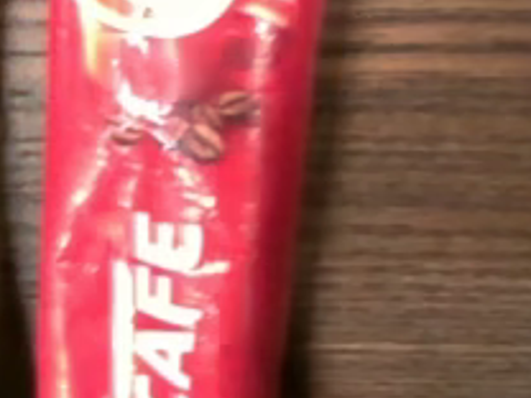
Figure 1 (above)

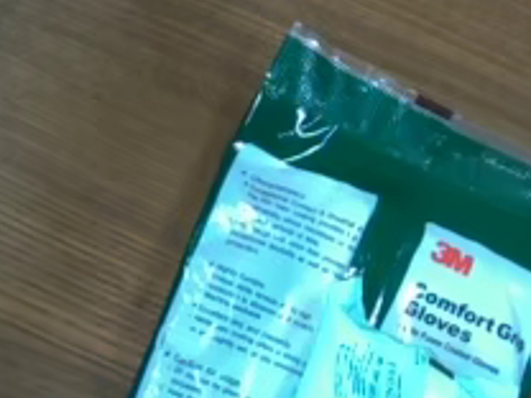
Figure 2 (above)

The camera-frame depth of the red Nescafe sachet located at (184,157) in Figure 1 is 83 mm.
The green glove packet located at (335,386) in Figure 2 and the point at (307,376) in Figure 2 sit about 12 mm from each other.
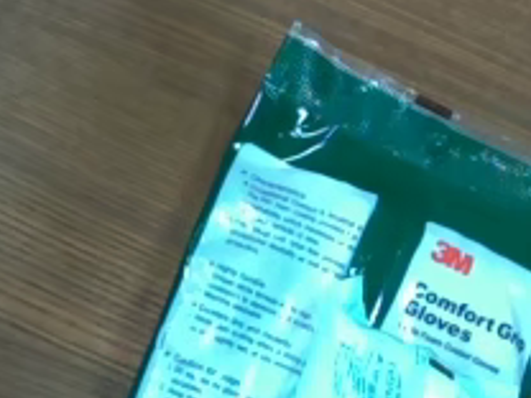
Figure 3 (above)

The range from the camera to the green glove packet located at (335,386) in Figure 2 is 252 mm.
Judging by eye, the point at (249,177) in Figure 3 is 290 mm from the camera.
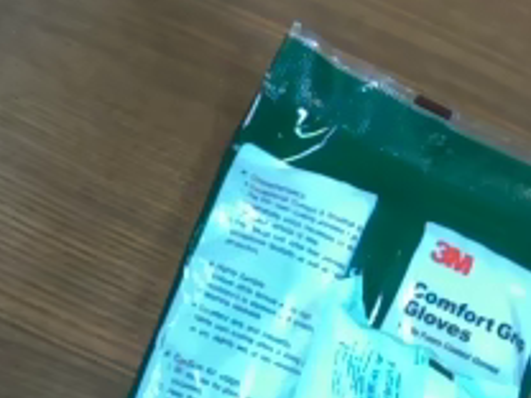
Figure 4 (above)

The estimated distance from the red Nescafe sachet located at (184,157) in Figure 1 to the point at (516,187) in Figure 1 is 39 mm.
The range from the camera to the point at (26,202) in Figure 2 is 287 mm.
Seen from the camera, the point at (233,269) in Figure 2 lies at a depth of 283 mm.
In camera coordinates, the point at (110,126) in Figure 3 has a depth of 297 mm.
